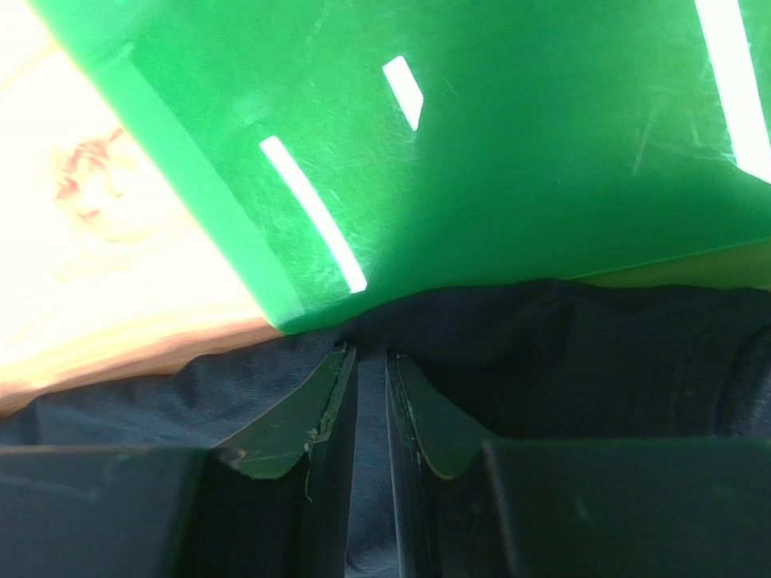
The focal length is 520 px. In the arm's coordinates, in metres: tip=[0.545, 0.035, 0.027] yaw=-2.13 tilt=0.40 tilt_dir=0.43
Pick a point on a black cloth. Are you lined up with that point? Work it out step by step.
Black cloth: at (568, 360)
Where the gripper would land: (373, 337)
Error right in the image ≈ 0.052 m
Error up in the image ≈ 0.018 m, ignoring height (the point only appears below the landing spot because of the viewpoint)
Image right, in the arm's axes = (cos(yaw), sin(yaw)) = (cos(-2.13), sin(-2.13)) = (-0.531, -0.848)
Image up, in the arm's axes = (-sin(yaw), cos(yaw)) = (0.848, -0.531)
Move = error right · image right + error up · image up = 0.052 · (-0.531, -0.848) + 0.018 · (0.848, -0.531) = (-0.012, -0.054) m
Goal = tip + move = (0.545, 0.035) + (-0.012, -0.054) = (0.533, -0.019) m
Distance to move = √((-0.012)² + (-0.054)²) = 0.055 m
Lined up (within 0.02 m)? 0.055 ≥ 0.02, so no
